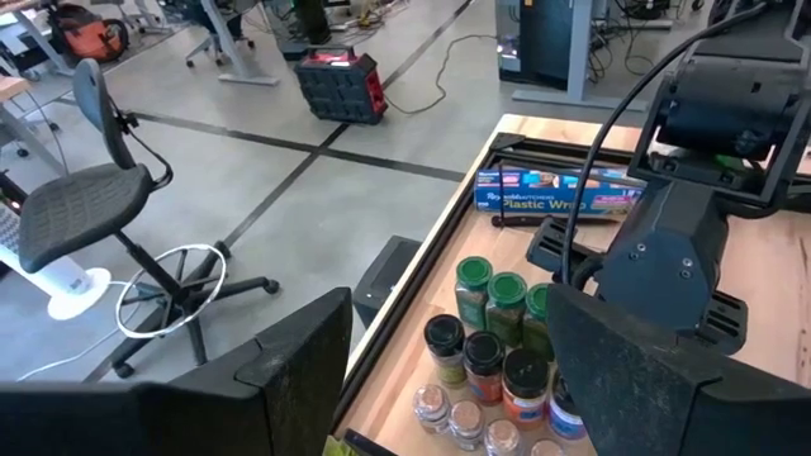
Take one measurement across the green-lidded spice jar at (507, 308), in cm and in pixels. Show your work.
Physical span ≈ 4.1 cm
Edge pixels: (487, 307), (524, 310)
Apparent span = √((524 - 487)² + (310 - 307)²) = 37 px
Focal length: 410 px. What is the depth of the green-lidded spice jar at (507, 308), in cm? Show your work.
Distance from the camera = focal length · physical span / apparent span = 410 · 4.1 / 37 = 45.4 cm
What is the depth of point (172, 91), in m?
3.64
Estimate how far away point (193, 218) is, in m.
2.28
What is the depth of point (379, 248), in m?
1.86
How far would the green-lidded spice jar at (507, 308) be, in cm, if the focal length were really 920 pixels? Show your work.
Distance from the camera = focal length · physical span / apparent span = 920 · 4.1 / 37 = 101.9 cm
